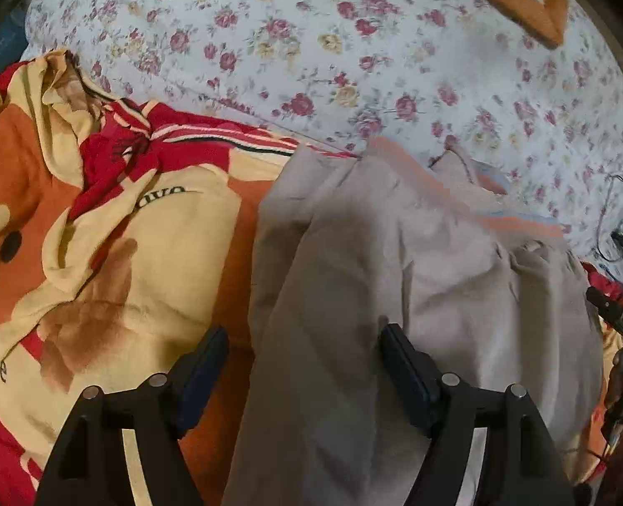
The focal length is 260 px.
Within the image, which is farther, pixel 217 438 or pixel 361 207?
pixel 361 207

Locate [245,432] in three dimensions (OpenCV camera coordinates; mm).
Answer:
(-27, 74, 85)

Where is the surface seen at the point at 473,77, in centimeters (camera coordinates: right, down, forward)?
(19.7, -21.4, 21.0)

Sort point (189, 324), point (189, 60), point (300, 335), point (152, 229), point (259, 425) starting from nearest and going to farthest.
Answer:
1. point (259, 425)
2. point (300, 335)
3. point (189, 324)
4. point (152, 229)
5. point (189, 60)

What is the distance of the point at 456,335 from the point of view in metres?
0.120

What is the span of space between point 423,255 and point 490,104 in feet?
0.827

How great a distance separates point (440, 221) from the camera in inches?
6.60

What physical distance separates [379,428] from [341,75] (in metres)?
0.282

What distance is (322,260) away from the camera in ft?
0.426

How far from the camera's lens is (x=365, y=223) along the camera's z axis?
0.147 metres

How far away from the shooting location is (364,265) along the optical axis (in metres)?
0.129

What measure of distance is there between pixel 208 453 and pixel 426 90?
354 millimetres

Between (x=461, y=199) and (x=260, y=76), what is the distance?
0.782ft

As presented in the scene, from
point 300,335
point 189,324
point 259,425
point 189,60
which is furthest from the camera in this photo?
point 189,60

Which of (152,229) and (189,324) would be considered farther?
(152,229)

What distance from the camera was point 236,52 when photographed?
19.7cm

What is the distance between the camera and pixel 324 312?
112 mm

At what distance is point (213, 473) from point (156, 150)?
0.267 metres

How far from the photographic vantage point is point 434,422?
0.188 feet

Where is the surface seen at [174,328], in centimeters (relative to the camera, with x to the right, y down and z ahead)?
(-7.6, 4.1, 12.3)

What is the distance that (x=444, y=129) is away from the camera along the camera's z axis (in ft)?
0.777

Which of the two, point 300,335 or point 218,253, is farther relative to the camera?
point 218,253

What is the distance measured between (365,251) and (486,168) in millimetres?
238
